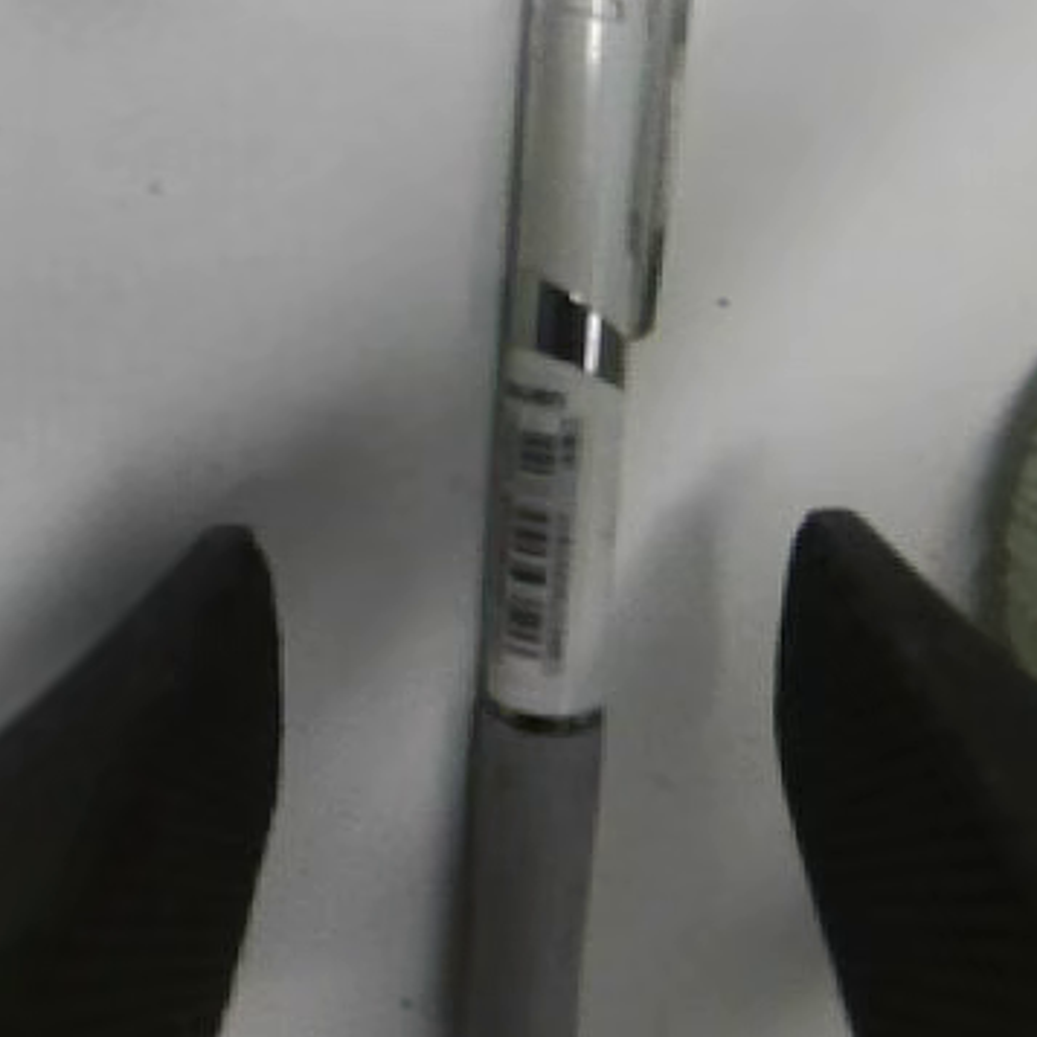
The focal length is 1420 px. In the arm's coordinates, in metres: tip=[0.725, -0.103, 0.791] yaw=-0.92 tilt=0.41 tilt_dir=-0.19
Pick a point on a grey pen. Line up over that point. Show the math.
Grey pen: at (579, 448)
Where the gripper would land: (501, 595)
Gap right in the picture ≈ 0.007 m
Gap up in the picture ≈ 0.014 m
Picture right, in the arm's axes = (cos(yaw), sin(yaw)) = (cos(-0.92), sin(-0.92)) = (0.606, -0.796)
Picture up, in the arm's axes = (-sin(yaw), cos(yaw)) = (0.796, 0.606)
Move = gap right × picture right + gap up × picture up = 0.007 × (0.606, -0.796) + 0.014 × (0.796, 0.606) = (0.015, 0.003) m
New position = tip + move = (0.725, -0.103) + (0.015, 0.003) = (0.740, -0.100) m
Length of the move = √(0.015² + 0.003²) = 0.015 m
Lined up before the move (within 0.02 m)? 0.015 < 0.02, so yes
